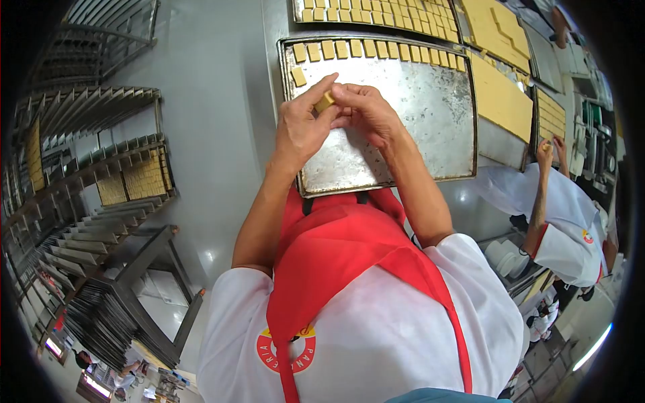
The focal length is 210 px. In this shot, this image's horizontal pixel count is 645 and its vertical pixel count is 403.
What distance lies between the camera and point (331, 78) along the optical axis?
0.26 meters

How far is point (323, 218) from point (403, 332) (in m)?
0.27

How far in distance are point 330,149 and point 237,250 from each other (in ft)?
0.85

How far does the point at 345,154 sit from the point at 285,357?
0.36 m

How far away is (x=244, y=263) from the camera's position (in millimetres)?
335

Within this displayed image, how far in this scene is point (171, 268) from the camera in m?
1.32

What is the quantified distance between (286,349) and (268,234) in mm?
190

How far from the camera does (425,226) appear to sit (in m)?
0.35

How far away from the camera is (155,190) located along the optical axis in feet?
3.40

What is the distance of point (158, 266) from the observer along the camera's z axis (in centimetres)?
127.0

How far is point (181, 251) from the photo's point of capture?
147.6 cm

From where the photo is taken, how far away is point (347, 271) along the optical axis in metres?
0.20

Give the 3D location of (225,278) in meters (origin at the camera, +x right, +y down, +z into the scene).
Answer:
(-0.140, 0.108, 0.286)

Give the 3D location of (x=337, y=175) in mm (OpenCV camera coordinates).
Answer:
(44, -67, 412)

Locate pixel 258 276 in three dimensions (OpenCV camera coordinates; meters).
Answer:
(-0.089, 0.105, 0.301)

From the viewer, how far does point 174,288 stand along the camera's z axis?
1329 millimetres
